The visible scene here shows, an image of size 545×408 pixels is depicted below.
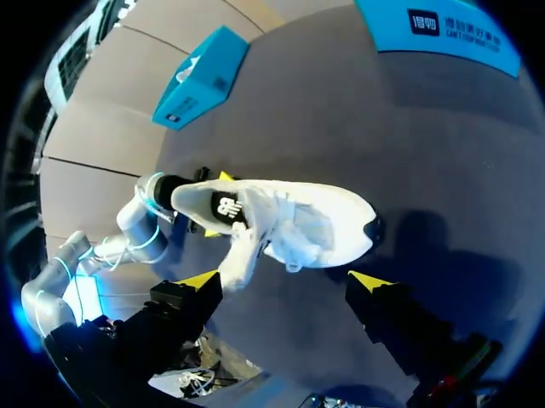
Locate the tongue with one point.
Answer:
[240,256]

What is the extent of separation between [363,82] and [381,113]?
0.236ft

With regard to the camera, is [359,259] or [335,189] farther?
[359,259]

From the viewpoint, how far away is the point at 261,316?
0.906ft

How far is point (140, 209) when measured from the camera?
1.114ft

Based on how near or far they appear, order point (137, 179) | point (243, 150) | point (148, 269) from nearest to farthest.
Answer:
point (243, 150), point (137, 179), point (148, 269)

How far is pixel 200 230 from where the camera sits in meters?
0.40

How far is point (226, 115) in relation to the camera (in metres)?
0.41

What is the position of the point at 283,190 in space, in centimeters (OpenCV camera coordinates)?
(-0.1, -1.9, 18.7)

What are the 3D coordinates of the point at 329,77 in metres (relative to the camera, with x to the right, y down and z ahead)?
(0.080, -0.237, 0.253)

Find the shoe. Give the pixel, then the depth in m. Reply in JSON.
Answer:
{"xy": [281, 224], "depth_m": 0.182}

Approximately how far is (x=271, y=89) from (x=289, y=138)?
0.511 ft

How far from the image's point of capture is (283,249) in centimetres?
18.1

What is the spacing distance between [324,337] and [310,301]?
6.6cm

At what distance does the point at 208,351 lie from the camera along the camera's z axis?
1615 mm

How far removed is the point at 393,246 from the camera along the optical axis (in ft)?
0.60

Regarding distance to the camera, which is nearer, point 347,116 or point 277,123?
point 347,116

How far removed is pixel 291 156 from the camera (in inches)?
10.96

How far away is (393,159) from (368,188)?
0.05 m
